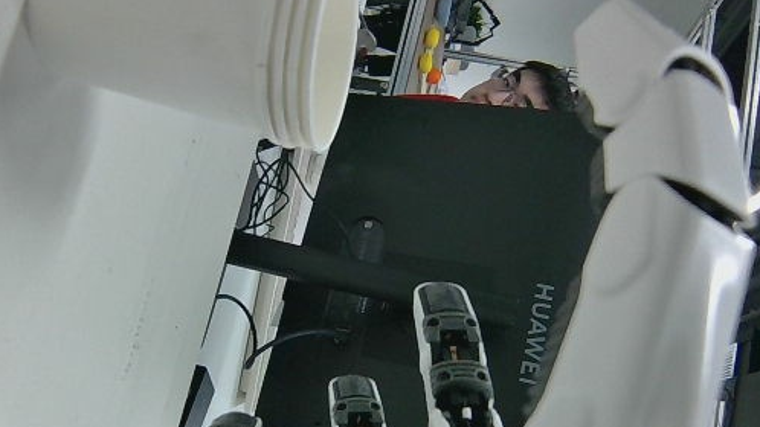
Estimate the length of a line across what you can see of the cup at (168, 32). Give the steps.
Actual size ≈ 13.8 cm
Edge pixels: (27, 19), (353, 50)
Size in pixels = √((353 − 27)² + (50 − 19)²) = 327 px
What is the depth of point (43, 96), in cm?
30.8
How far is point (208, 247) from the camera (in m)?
0.559
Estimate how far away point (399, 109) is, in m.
0.838
